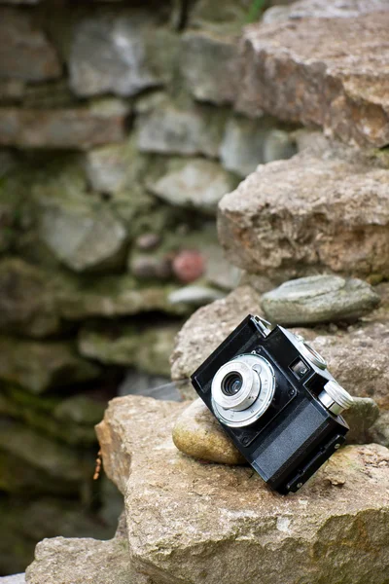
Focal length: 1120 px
(1) So how far is the vintage film camera at (x=274, y=402) from the point at (x=173, y=300) in meters?
Solution: 0.71 meters
(2) is the camera lens at (x=242, y=389) more distant from the lens than the weathered stone block at (x=114, y=298)
Solution: No
(3) What's the distance from my viewpoint to the vintage film camera in meters?
Solution: 0.80 meters
